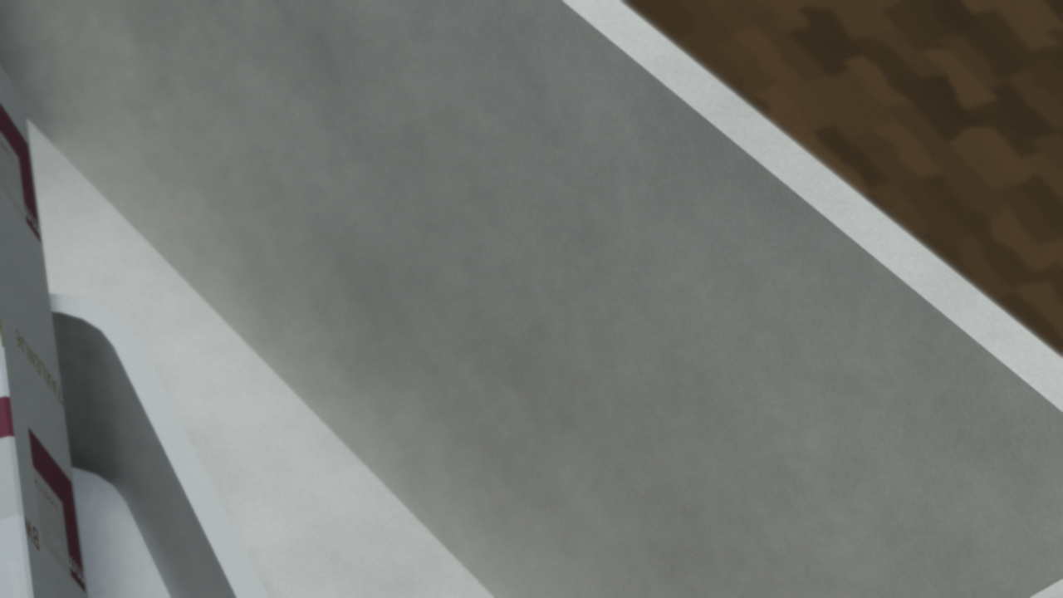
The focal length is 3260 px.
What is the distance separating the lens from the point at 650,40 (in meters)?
0.572

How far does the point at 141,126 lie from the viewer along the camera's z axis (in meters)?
0.760

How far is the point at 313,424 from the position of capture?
738mm

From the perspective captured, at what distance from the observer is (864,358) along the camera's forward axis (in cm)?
54.4

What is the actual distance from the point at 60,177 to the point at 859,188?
3.445ft

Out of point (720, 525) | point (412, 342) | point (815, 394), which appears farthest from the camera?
point (412, 342)

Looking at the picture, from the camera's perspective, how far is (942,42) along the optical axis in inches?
75.26

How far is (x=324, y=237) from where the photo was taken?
701 mm

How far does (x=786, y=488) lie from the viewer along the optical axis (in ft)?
1.906

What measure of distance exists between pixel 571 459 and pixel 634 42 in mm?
107

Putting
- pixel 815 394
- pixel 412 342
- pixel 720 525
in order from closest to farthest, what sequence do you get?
pixel 815 394
pixel 720 525
pixel 412 342

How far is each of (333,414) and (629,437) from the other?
127 millimetres

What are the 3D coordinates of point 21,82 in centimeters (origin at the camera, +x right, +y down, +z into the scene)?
(-12.7, -5.4, 81.3)

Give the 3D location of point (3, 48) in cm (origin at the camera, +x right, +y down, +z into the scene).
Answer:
(-13.2, -6.2, 81.4)

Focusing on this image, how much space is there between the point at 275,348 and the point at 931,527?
0.776ft

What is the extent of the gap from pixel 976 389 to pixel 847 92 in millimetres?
1364

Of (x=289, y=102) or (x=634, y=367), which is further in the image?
(x=289, y=102)

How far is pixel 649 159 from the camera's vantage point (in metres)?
0.576

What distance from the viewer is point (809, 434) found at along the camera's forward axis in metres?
0.567

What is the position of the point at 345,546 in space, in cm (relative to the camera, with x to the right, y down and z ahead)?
(-4.0, 5.4, 71.0)

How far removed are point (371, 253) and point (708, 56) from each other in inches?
48.25

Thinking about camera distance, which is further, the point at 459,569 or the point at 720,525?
the point at 459,569

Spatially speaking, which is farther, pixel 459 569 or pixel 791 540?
pixel 459 569
